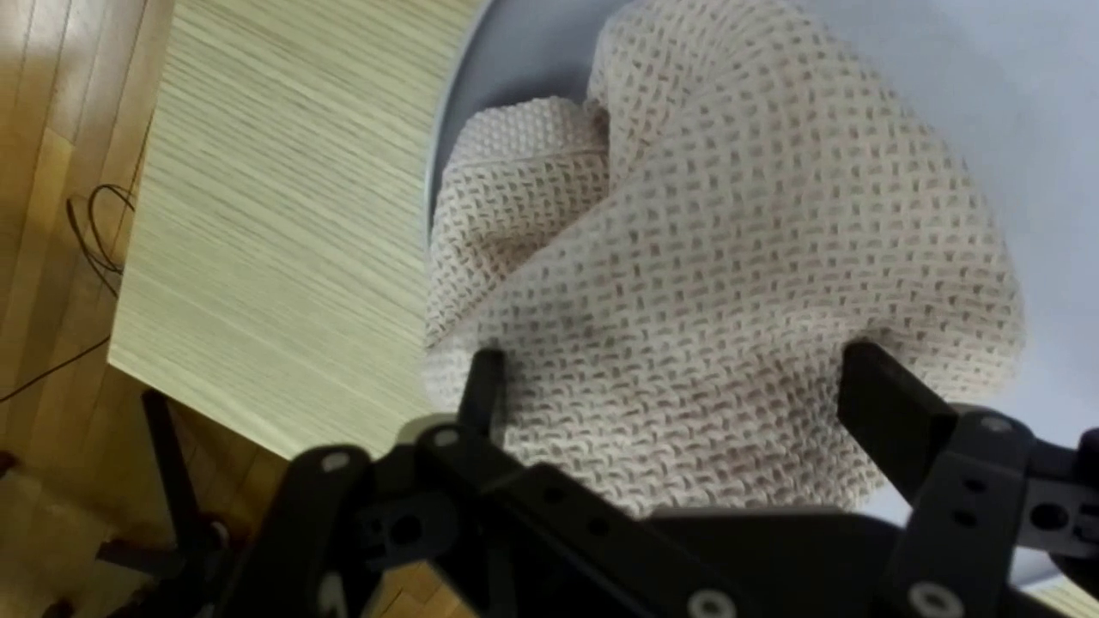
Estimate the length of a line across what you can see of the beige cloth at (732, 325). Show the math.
Real size ~ 13.8 cm
Opposite edges: (546, 99), (869, 491)
Size in the image = sqrt((869 - 546)**2 + (491 - 99)**2) = 508 px
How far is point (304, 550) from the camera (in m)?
0.09
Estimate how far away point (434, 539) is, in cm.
10.8
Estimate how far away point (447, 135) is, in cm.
19.7
